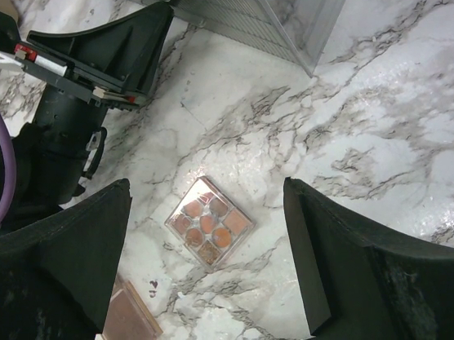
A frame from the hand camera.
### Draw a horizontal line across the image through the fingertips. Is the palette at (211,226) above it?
No.

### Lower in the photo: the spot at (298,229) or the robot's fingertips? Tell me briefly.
In the photo, the spot at (298,229) appears lower than the robot's fingertips.

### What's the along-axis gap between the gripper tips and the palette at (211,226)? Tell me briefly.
Estimated 61 mm.

